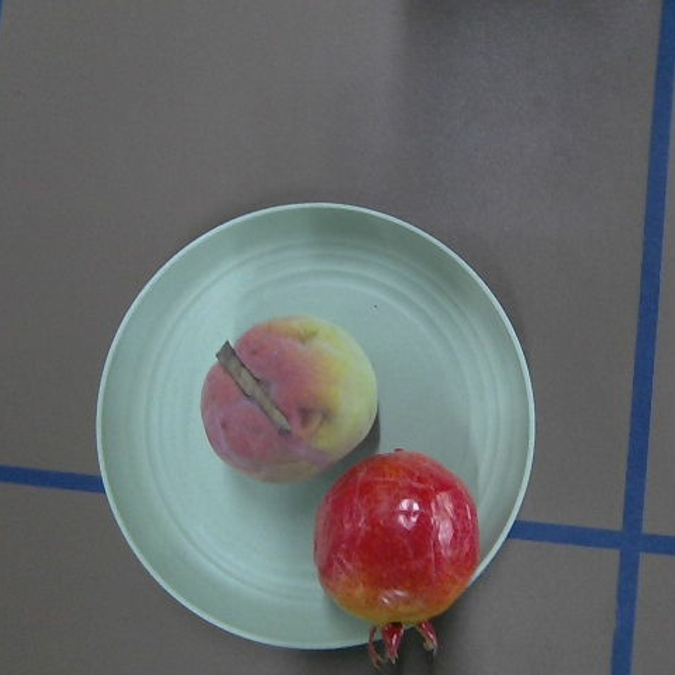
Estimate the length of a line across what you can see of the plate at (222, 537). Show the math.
Physical span ≈ 23.0 cm
Opposite edges: (122, 532), (502, 309)
Apparent span = √((502 - 122)² + (532 - 309)²) = 441 px
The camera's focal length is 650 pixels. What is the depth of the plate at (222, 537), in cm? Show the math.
Distance from the camera = focal length · physical span / apparent span = 650 · 23.0 / 441 = 33.9 cm
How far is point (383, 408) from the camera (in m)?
0.354
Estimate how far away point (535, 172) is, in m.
0.356
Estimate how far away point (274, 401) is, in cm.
29.1
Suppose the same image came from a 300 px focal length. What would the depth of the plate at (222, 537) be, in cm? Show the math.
Distance from the camera = focal length · physical span / apparent span = 300 · 23.0 / 441 = 15.6 cm
